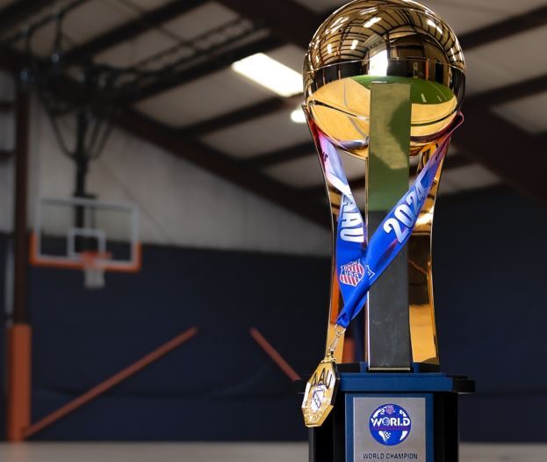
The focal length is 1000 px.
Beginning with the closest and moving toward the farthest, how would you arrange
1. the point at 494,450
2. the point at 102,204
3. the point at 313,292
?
the point at 494,450
the point at 102,204
the point at 313,292

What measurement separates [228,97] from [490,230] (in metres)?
4.96

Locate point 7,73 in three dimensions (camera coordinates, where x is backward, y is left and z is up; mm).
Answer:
(-16594, 4427, 2622)

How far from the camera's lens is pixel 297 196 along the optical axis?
1920cm

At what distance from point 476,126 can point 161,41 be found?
4.86 meters

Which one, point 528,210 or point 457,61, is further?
point 528,210

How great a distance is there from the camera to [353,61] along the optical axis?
9.41 feet

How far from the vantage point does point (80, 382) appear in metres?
16.8

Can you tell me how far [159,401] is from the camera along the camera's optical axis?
1748cm

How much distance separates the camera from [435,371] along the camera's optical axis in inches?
115

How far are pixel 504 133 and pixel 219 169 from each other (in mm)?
6249

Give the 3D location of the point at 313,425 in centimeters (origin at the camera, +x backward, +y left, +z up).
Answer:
(-269, -11, -52)

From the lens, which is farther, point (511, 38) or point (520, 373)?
point (520, 373)

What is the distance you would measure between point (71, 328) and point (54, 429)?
5.51 feet

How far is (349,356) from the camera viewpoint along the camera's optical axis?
1822 centimetres

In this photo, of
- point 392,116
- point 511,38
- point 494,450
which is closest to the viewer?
point 392,116

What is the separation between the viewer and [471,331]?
1689cm

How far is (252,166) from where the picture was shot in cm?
1862

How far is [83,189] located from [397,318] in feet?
44.5

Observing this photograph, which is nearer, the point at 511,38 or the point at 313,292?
the point at 511,38

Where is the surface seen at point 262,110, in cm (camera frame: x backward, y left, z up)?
(-1603, 17, 194)

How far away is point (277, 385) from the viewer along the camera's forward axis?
18.6 meters

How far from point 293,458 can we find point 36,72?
10502mm
